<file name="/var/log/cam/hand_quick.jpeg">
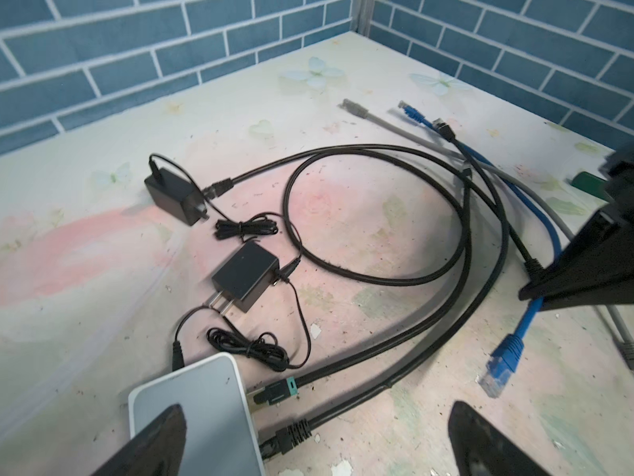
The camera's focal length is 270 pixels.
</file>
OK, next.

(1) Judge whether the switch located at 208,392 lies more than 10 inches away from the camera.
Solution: nope
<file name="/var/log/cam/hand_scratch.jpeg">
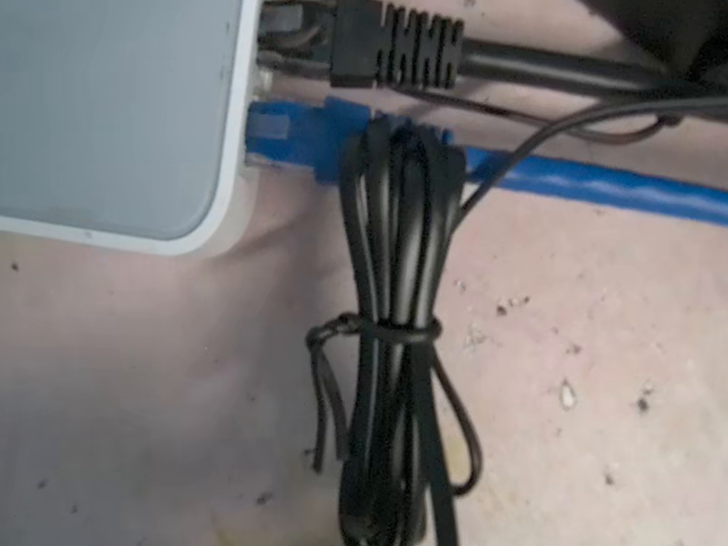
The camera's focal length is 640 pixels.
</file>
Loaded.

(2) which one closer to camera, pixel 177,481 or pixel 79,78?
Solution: pixel 79,78
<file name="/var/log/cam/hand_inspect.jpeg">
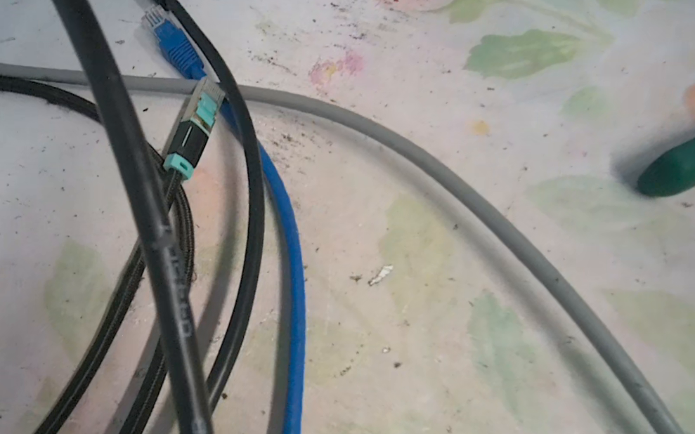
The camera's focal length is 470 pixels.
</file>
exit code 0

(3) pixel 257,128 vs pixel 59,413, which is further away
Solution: pixel 257,128
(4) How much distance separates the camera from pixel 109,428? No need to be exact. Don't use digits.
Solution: six inches
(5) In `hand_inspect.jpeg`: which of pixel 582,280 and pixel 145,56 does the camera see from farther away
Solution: pixel 145,56
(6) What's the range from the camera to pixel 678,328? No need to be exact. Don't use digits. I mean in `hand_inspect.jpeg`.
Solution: eight inches
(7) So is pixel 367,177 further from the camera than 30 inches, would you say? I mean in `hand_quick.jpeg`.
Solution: nope
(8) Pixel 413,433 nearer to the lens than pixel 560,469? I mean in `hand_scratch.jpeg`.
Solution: yep
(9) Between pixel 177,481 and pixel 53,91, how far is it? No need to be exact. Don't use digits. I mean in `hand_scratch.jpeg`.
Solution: three inches
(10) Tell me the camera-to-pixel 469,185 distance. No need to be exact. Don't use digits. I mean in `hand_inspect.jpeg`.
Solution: nine inches
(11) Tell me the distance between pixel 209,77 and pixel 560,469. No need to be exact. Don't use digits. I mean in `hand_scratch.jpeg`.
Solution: four inches
